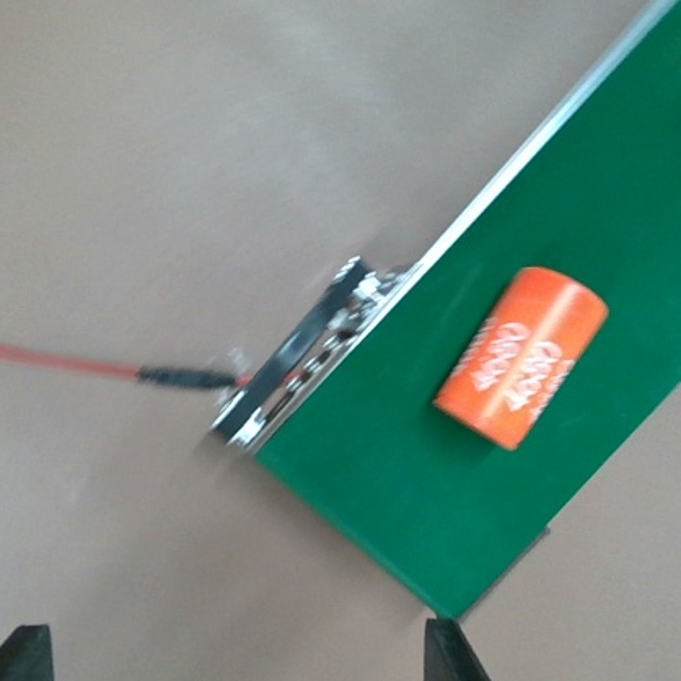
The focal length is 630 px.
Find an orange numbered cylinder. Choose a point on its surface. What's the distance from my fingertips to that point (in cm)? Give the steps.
Where the fingertips would meet: at (242, 636), depth ≈ 16.4 cm
Orange numbered cylinder: at (520, 359), depth ≈ 31.1 cm
Ahead = object depth − fingertip depth = 31.1 − 16.4 = 14.7 cm
Right of the fingertips ≈ 12.8 cm
Down from the fingertips ≈ -8.2 cm
Straight-line distance = √(ahead² + right² + down²) = √(14.7² + 12.8² + (-8.2)²) = 21.1 cm
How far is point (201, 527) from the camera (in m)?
0.405
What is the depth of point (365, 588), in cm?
42.1
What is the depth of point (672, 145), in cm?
32.4
